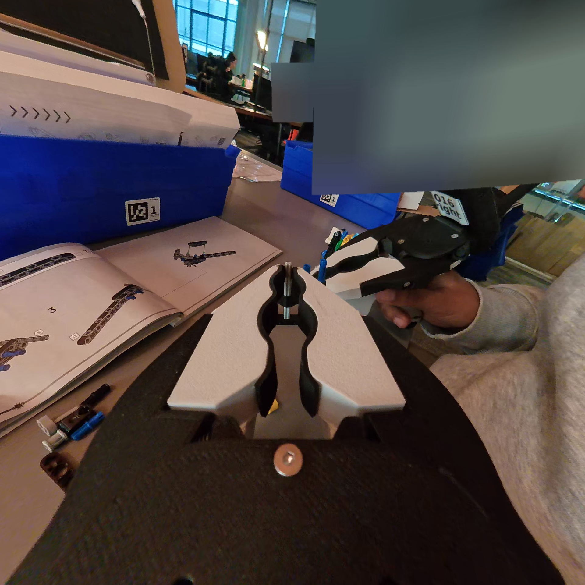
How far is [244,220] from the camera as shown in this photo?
41.0cm

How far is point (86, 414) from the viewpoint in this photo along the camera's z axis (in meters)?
0.14

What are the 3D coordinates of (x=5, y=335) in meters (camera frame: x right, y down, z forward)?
(-0.182, 0.027, 0.155)

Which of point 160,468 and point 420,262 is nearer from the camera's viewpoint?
point 160,468

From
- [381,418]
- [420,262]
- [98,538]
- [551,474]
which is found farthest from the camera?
[420,262]

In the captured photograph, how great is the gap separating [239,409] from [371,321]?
0.182 ft

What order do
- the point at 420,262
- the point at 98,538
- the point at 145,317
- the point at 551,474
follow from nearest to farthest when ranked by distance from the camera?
the point at 98,538, the point at 551,474, the point at 145,317, the point at 420,262

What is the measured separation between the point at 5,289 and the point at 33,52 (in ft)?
0.94

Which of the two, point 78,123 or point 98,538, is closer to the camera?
point 98,538

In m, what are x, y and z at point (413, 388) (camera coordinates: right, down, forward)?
(0.034, 0.027, 0.069)

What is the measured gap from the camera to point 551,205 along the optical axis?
11.769 ft

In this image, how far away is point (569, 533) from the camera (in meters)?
0.11

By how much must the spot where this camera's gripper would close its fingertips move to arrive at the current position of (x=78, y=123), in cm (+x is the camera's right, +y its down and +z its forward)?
(-17.1, -12.1, 4.4)

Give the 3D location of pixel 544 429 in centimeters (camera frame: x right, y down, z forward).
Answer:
(15.0, 8.1, 14.6)

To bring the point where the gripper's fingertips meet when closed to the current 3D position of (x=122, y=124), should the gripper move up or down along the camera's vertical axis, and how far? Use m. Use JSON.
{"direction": "up", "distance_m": 0.135}

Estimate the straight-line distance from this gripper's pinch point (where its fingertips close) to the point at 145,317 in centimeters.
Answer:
11.9

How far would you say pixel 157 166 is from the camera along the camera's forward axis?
26.1 cm

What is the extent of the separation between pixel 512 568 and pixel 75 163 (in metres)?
0.31

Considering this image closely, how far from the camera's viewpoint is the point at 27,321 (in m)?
0.16

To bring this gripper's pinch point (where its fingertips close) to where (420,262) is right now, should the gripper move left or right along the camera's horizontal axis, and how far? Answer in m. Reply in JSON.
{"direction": "right", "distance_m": 0.108}

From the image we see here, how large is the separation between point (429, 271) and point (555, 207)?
5.13 metres

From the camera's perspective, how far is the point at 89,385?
0.16m

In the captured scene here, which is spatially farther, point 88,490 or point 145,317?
point 145,317

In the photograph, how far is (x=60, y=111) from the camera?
0.18 metres

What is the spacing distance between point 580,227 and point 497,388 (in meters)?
4.77

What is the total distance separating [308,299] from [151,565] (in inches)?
3.24

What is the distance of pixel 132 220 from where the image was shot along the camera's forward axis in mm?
279
